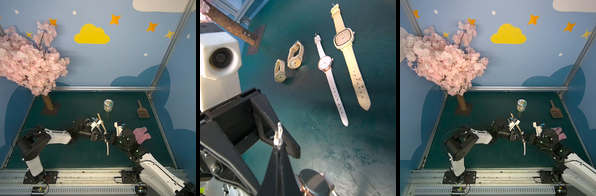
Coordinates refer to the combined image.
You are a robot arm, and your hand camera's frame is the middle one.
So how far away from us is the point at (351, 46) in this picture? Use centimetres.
22.6
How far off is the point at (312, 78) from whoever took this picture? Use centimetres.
26.6
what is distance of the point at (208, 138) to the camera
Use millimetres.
92
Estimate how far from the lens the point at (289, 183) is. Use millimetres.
67
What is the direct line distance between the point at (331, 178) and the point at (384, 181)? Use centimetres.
6.8
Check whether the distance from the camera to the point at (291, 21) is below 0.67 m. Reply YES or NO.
YES
